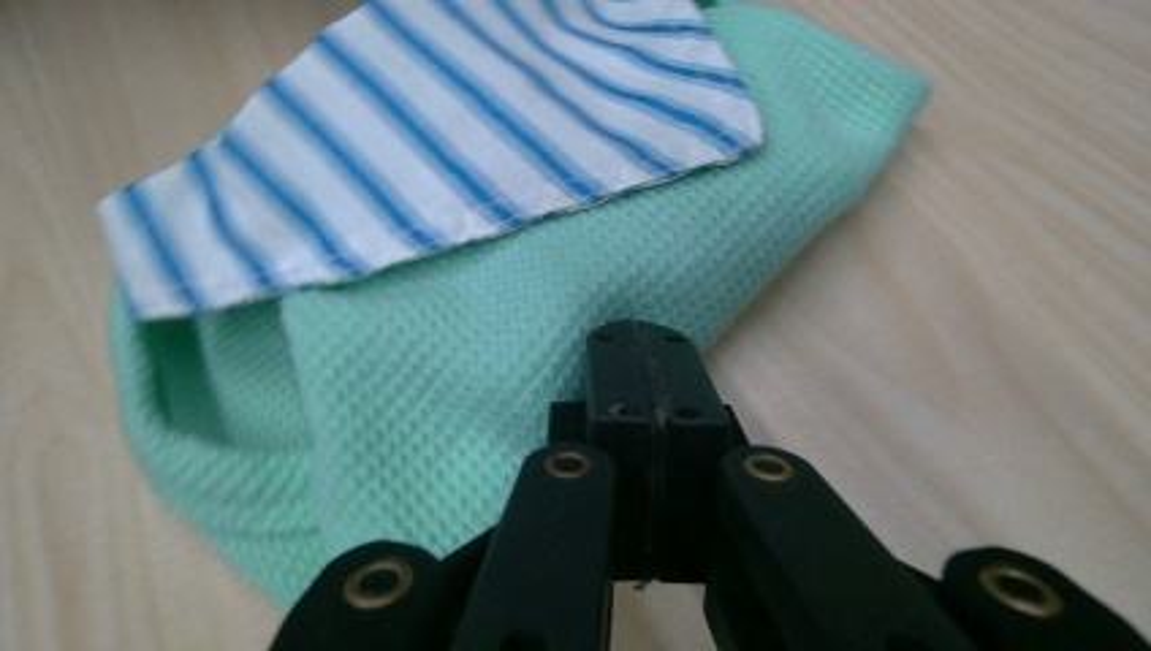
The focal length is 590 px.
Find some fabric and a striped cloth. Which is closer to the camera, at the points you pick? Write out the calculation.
Fabric: at (332, 408), depth ≈ 9.4 cm
Striped cloth: at (462, 115), depth ≈ 14.1 cm
Comparison: 9.4 < 14.1
Closer: fabric
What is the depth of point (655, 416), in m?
0.073
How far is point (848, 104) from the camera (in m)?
0.139
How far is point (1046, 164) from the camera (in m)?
0.140
